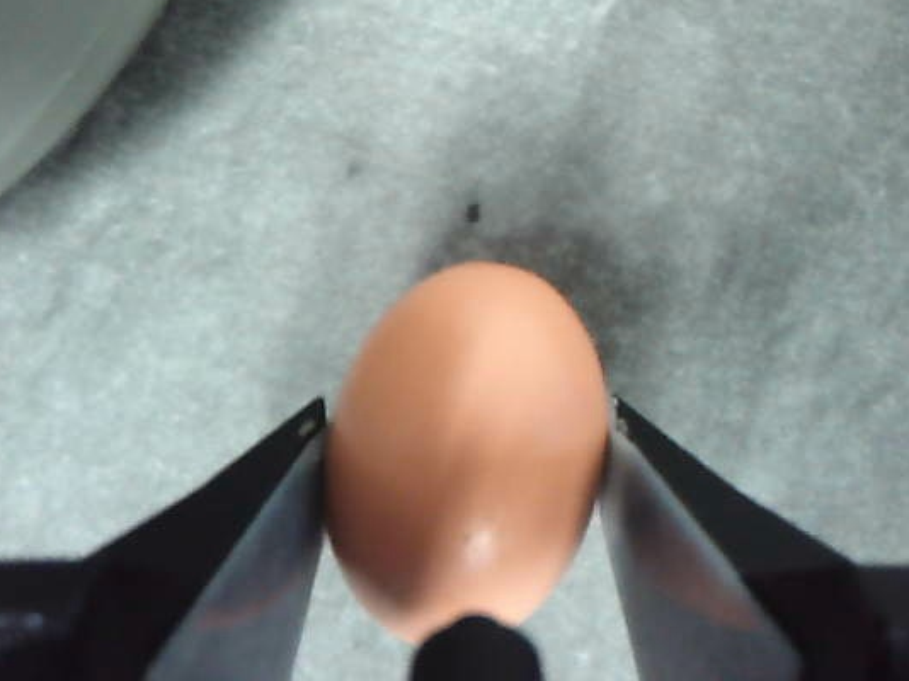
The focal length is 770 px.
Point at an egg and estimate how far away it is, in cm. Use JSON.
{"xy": [468, 434], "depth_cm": 9.9}
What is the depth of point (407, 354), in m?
0.107
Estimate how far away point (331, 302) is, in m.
0.147
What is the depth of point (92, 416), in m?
0.153
